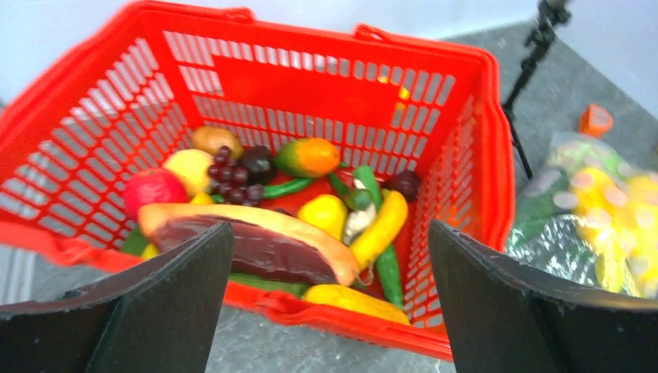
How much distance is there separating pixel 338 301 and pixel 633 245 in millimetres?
418

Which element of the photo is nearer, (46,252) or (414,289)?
(46,252)

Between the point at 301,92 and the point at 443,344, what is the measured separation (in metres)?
0.355

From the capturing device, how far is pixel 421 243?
0.435 meters

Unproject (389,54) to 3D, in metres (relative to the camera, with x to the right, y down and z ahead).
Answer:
(0.063, -0.152, 0.382)

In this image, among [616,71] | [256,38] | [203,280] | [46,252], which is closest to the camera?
[203,280]

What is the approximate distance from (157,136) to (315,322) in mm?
471

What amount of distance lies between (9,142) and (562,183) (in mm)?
641

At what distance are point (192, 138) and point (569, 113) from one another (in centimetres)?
69.9

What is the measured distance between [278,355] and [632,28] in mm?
906

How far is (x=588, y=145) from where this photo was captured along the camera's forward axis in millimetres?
583

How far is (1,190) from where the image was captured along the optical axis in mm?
299

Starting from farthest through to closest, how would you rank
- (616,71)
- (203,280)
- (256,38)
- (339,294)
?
(616,71) → (256,38) → (339,294) → (203,280)

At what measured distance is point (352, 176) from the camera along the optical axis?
1.747ft

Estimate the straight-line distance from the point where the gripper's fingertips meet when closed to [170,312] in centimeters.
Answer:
7.4

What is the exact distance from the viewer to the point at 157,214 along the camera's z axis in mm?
355

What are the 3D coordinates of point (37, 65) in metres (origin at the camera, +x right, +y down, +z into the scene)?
(-0.502, -0.206, 0.562)

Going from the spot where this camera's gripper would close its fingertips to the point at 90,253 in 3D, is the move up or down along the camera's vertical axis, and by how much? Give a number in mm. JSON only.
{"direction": "down", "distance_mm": 28}

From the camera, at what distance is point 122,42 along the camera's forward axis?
391 mm

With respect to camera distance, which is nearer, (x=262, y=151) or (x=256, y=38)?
(x=256, y=38)

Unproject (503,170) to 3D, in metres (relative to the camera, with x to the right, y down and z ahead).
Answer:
(0.141, -0.014, 0.279)

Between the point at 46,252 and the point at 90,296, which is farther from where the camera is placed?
the point at 46,252

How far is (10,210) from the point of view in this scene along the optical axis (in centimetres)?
31.5

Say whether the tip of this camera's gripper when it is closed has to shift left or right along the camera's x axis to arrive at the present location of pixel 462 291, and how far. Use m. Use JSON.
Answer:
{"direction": "right", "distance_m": 0.044}

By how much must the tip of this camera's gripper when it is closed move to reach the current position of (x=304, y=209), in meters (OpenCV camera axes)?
(-0.038, 0.011, 0.304)

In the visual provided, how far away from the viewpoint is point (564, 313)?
0.202 ft

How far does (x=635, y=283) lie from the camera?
44.7 cm
